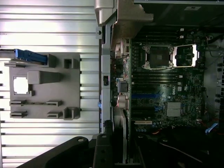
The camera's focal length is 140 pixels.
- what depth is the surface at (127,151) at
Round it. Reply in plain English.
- Seen from the camera, the surface at (127,151) lies at a depth of 12 centimeters.
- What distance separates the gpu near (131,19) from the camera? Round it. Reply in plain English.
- The image puts the gpu near (131,19) at a depth of 10 centimeters.
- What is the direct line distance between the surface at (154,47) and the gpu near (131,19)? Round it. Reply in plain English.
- Measured in 3D, the distance from the surface at (154,47) to the gpu near (131,19) is 35 centimeters.
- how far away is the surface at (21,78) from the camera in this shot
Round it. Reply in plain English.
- From where the picture was taken, the surface at (21,78) is about 41 centimeters away.
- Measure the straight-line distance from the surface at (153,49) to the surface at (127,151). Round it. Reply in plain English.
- Between the surface at (153,49) and the surface at (127,151), the distance is 36 centimeters.
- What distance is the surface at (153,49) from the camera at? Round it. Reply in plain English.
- The surface at (153,49) is at a depth of 42 centimeters.
